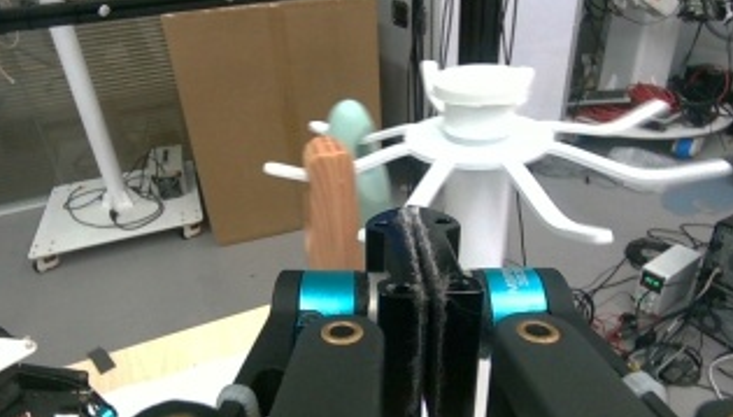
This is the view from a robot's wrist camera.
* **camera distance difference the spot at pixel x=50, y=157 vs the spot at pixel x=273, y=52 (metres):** 0.6
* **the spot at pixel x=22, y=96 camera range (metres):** 2.2
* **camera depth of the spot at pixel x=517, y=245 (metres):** 2.0
